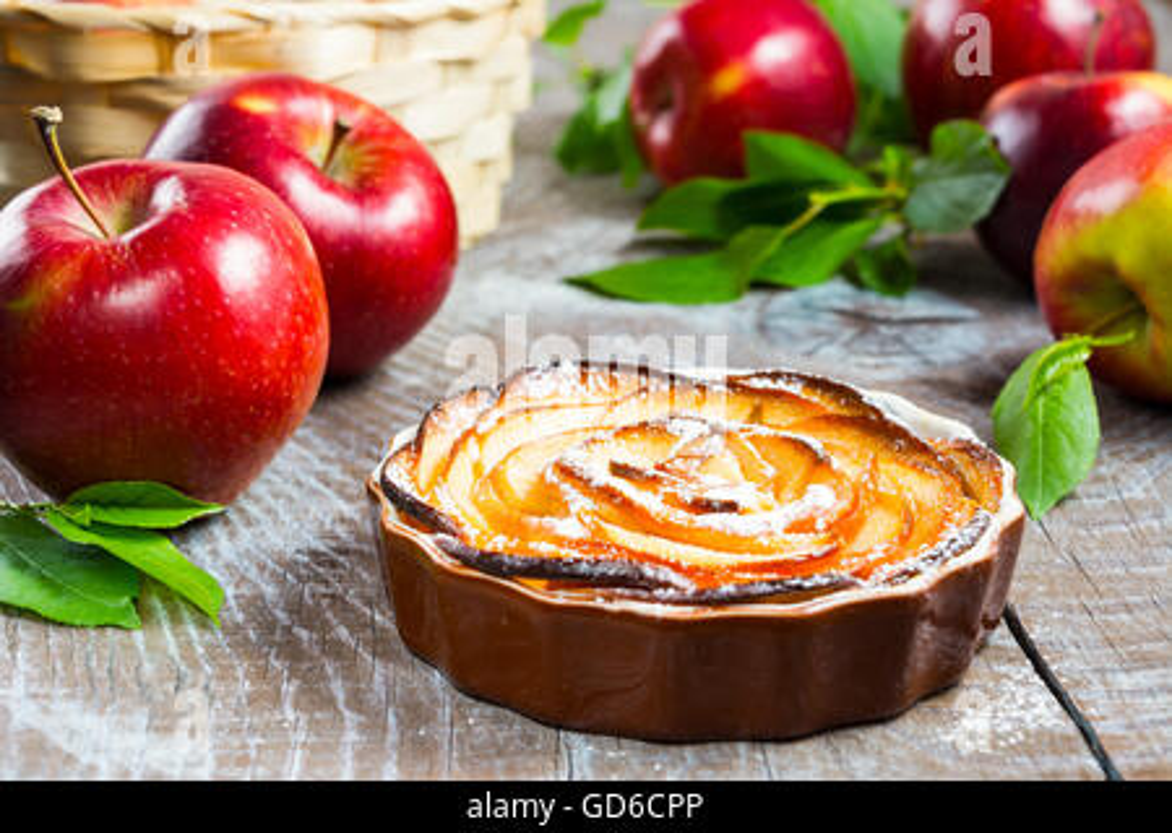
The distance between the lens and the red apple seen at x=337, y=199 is 58.9 centimeters.
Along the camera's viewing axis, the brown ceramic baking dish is 44.0 centimeters out.
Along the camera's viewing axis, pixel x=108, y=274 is 50.5 centimeters out.
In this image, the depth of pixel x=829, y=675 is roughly 44.8 centimeters.
